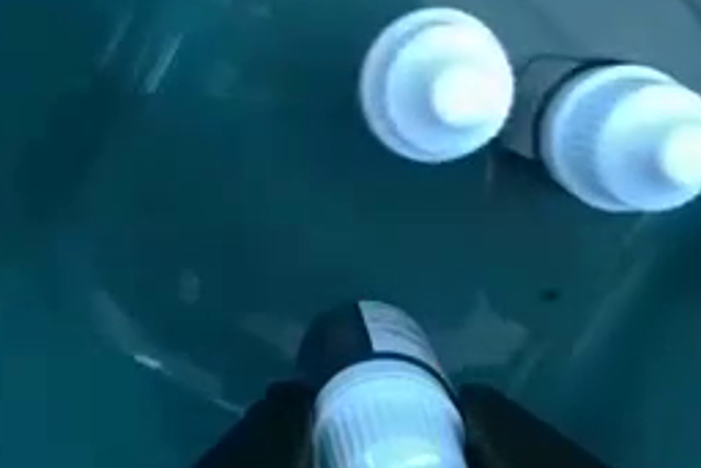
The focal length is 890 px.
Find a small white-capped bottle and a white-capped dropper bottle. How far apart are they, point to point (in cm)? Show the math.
Small white-capped bottle: pixel (622, 138), depth ≈ 9.6 cm
White-capped dropper bottle: pixel (384, 428), depth ≈ 9.0 cm
Gap in the image plane ≈ 4.0 cm
Depth gap = 9.6 − 9.0 = 0.6 cm
Distance = √(gap in the image plane² + depth gap²) = √(4.0² + 0.6²) = 4.0 cm
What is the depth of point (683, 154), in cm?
9.2
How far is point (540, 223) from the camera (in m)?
0.141
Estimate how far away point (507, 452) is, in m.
0.085
